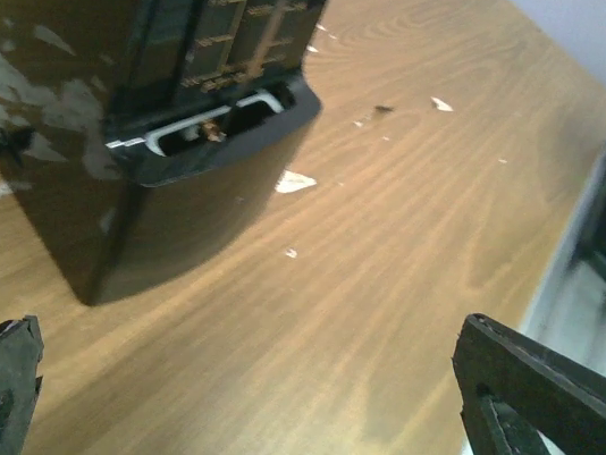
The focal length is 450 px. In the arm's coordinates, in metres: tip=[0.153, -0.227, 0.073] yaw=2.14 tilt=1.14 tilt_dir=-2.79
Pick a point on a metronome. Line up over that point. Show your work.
Metronome: pixel (204, 0)
Going straight down, the gripper lands at: (163, 404)
Error right in the picture ≈ -0.025 m (as if seen from straight overhead; perspective puts the point's pixel right of the landing spot)
Error up in the picture ≈ 0.061 m
Picture right, in the arm's axes = (cos(yaw), sin(yaw)) = (cos(2.14), sin(2.14)) = (-0.539, 0.842)
Picture up, in the arm's axes = (-sin(yaw), cos(yaw)) = (-0.842, -0.539)
Move = error right × picture right + error up × picture up = -0.025 × (-0.539, 0.842) + 0.061 × (-0.842, -0.539) = (-0.038, -0.054) m
Target = tip + move = (0.153, -0.227) + (-0.038, -0.054) = (0.115, -0.281) m
Distance to move = √((-0.038)² + (-0.054)²) = 0.066 m
Lined up before the move (within 0.02 m)? 0.066 ≥ 0.02, so no
